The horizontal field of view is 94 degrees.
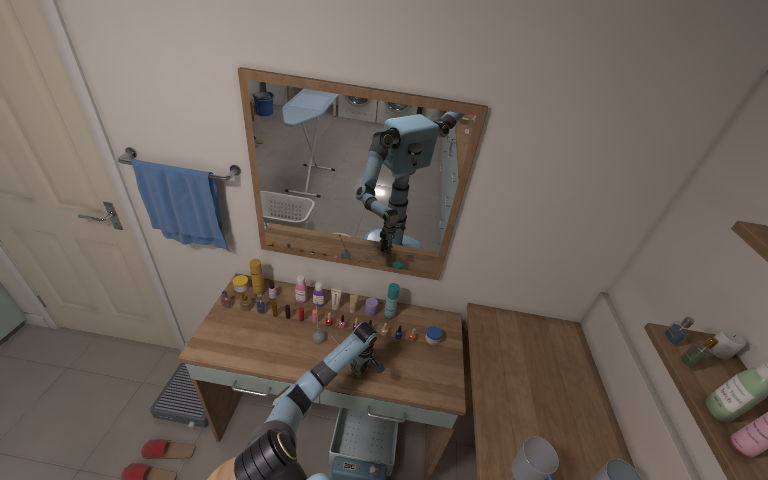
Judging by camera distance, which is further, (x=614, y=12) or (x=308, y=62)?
(x=308, y=62)

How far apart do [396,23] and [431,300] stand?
112.7cm

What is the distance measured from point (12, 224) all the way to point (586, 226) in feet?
8.531

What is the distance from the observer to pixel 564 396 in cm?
132.6

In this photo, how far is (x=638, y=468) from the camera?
3.736 feet

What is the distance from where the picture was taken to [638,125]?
3.599ft

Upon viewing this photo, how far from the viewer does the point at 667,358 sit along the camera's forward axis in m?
0.886

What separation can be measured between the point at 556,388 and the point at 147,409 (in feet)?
6.734

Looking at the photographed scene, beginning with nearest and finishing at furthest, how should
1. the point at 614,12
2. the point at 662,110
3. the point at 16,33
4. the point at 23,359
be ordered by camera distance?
the point at 614,12, the point at 662,110, the point at 16,33, the point at 23,359

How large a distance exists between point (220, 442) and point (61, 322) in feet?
4.372

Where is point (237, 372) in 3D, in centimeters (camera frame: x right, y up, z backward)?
(-55.9, -50.6, -136.7)

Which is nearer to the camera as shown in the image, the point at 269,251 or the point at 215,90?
the point at 215,90

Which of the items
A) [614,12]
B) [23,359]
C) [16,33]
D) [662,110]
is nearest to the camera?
[614,12]

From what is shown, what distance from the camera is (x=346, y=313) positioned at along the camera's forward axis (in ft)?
5.314

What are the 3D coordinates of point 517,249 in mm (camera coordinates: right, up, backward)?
(534, -38, -1434)

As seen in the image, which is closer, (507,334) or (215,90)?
(215,90)

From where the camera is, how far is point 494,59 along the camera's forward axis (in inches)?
41.02

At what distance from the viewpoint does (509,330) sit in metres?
1.544

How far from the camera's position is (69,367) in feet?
6.806

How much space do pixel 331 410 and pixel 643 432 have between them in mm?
1491

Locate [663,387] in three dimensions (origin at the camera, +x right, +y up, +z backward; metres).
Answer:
(0.884, -0.466, -1.133)

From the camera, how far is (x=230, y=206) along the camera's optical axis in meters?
1.499

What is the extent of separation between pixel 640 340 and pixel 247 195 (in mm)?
1568
